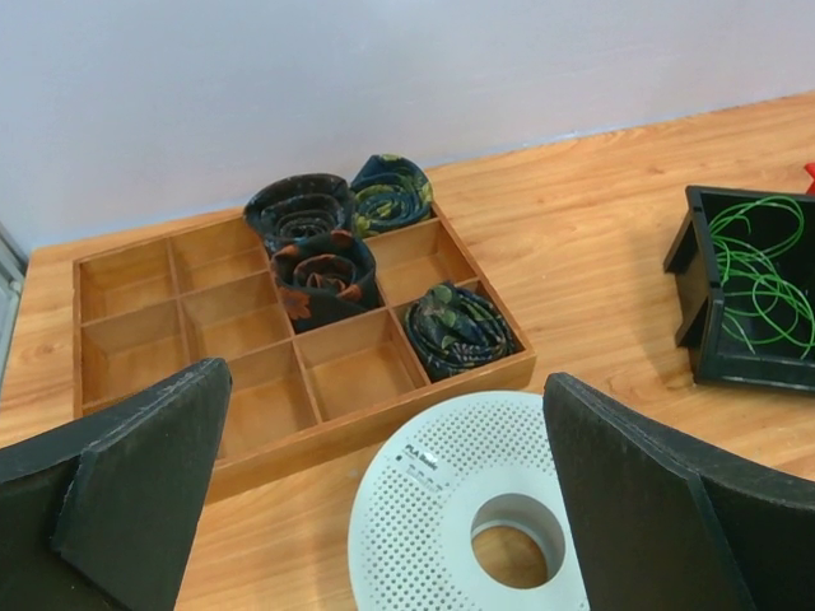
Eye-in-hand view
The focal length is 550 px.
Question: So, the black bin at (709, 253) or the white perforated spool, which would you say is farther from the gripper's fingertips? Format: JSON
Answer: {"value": "black bin"}

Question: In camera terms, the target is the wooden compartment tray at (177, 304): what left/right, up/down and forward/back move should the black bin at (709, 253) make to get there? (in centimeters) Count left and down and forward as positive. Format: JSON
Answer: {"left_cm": 44.1, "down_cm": 4.1, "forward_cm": 3.7}

